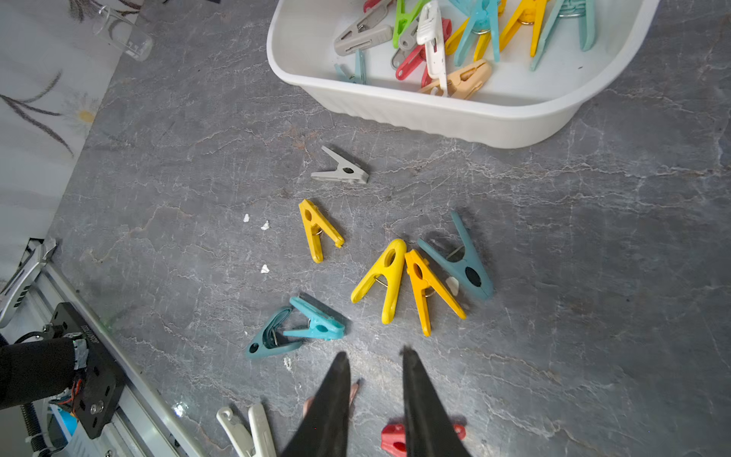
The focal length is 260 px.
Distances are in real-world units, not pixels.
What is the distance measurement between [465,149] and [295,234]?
0.547 feet

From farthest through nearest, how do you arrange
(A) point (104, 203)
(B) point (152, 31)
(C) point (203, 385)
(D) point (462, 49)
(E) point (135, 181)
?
1. (B) point (152, 31)
2. (A) point (104, 203)
3. (E) point (135, 181)
4. (C) point (203, 385)
5. (D) point (462, 49)

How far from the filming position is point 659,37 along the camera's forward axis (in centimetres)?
16.5

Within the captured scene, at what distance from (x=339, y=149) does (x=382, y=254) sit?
10.8 cm

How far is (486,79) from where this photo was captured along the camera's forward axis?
7.73 inches

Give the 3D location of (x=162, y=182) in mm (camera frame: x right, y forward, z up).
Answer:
(-290, 358, 51)

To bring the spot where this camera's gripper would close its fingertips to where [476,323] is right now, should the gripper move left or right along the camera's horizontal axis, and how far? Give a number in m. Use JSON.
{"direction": "right", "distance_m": 0.072}

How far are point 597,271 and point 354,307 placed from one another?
0.17 meters

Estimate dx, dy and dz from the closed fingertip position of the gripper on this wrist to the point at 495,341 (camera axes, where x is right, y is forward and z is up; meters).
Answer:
(0.082, 0.075, -0.023)

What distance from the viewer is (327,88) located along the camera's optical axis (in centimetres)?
18.2

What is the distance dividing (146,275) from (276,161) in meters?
0.23

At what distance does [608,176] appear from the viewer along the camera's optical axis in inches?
6.38

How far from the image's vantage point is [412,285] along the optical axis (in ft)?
0.61

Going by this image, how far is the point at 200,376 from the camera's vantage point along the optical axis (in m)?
0.27

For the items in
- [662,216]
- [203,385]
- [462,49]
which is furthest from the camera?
[203,385]

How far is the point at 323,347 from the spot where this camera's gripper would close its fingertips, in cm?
13.8

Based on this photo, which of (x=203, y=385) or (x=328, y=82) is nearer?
(x=328, y=82)

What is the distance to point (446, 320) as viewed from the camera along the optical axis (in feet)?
0.60

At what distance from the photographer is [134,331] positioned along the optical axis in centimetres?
32.3

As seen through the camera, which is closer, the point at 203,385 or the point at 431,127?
the point at 431,127

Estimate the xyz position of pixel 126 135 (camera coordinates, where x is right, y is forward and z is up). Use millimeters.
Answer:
(-404, 425, 132)

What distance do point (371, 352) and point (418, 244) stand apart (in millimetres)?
88

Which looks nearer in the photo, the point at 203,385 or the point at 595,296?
the point at 595,296

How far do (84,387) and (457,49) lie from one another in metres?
0.54

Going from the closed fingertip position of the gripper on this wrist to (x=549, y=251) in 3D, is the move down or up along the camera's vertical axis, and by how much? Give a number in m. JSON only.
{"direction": "up", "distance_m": 0.033}

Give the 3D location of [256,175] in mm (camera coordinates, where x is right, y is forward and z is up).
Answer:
(-126, 286, 48)

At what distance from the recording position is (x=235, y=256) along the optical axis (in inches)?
10.89
